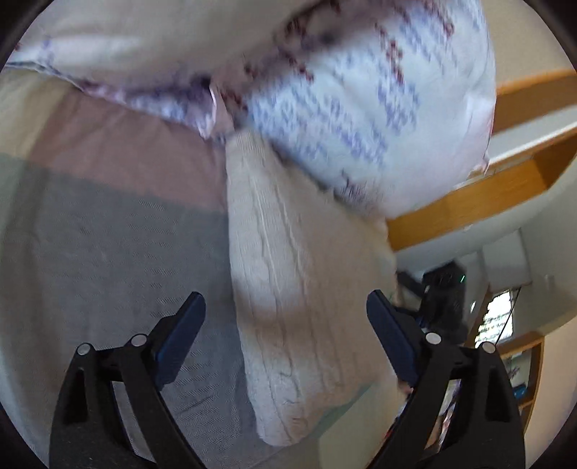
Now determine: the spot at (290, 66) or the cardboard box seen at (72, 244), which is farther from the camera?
not in view
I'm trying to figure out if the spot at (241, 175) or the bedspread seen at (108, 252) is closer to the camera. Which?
the bedspread seen at (108, 252)
